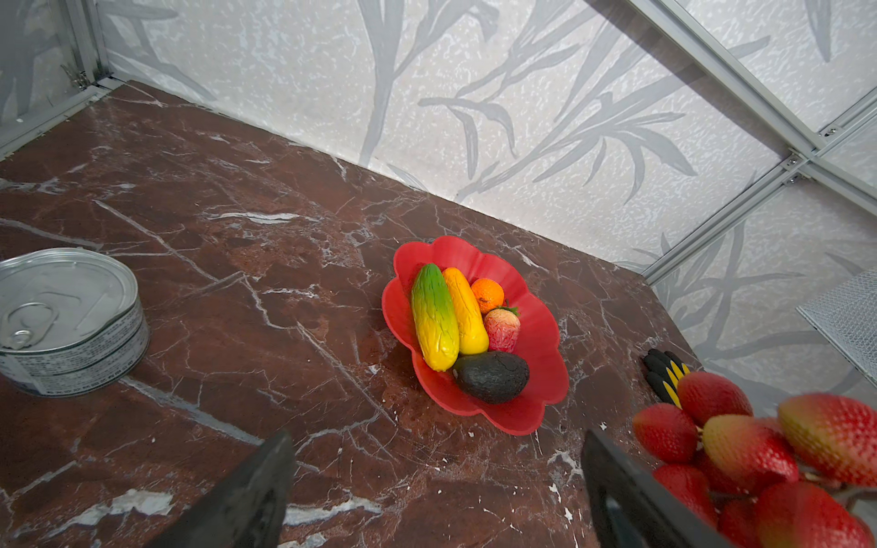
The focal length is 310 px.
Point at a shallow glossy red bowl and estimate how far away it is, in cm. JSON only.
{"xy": [516, 417], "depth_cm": 32.4}
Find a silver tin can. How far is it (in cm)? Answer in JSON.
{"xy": [74, 332], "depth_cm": 19.1}
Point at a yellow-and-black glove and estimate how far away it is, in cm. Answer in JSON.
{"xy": [668, 370], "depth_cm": 54.4}
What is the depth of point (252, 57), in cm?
46.2
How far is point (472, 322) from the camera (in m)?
0.371
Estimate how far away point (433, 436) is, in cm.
31.4
